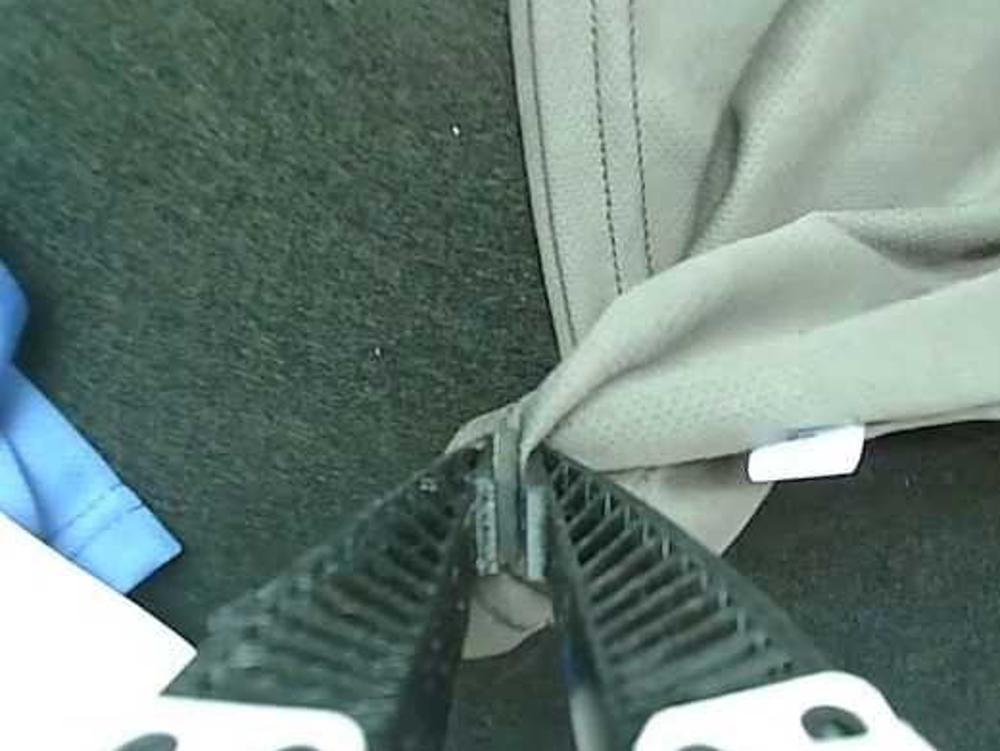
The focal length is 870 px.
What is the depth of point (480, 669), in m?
0.194
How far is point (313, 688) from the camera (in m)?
0.082
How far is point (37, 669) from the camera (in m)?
0.171
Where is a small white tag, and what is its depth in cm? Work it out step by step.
Pixel: (807, 456)
Opposite edges: (747, 463), (862, 448)
Size in the image = sqrt((862 - 747)**2 + (463 - 448)**2) = 116 px
Physical size ~ 2.0 cm
Depth = focal length * physical size / size in the image = 870 * 2.0 / 116 = 15.0 cm
